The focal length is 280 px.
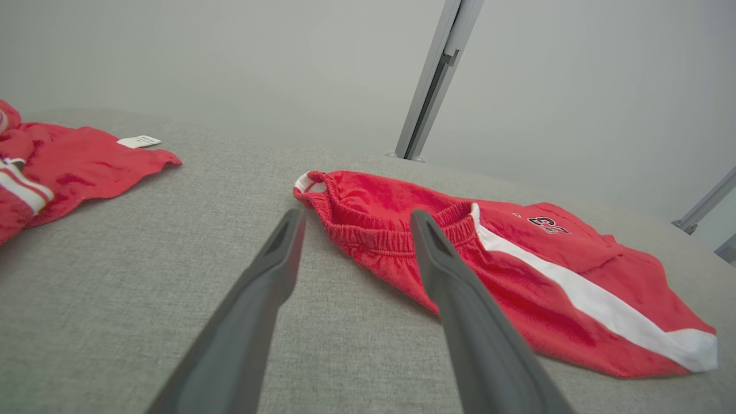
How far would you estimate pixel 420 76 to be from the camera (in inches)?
24.18

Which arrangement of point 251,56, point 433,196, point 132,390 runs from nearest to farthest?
1. point 132,390
2. point 433,196
3. point 251,56

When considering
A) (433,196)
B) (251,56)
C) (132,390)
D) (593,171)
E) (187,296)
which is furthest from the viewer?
(593,171)

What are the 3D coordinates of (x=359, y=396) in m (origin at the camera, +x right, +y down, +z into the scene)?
(-0.004, 0.103, 0.144)

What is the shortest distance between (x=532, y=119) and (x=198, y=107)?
0.79m

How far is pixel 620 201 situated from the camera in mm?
852

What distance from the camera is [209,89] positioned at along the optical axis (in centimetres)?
59.4

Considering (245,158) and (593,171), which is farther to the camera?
(593,171)

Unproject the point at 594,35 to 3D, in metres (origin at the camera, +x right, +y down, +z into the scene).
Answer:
(0.493, -0.355, 0.585)

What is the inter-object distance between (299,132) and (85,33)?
0.45 m

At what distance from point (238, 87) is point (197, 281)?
542 mm

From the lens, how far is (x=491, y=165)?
76.1 cm

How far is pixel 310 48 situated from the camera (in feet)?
1.85

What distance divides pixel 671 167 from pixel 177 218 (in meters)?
1.20

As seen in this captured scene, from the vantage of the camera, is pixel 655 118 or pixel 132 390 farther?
pixel 655 118

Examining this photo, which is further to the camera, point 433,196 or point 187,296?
point 433,196

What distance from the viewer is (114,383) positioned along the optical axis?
0.406 feet

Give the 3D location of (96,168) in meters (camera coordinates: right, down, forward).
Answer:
(-0.216, -0.024, 0.215)

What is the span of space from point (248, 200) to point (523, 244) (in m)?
0.24

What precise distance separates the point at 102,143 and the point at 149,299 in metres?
0.19

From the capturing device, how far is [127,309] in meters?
0.15

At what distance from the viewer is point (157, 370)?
0.433 ft

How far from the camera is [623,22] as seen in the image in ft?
1.87
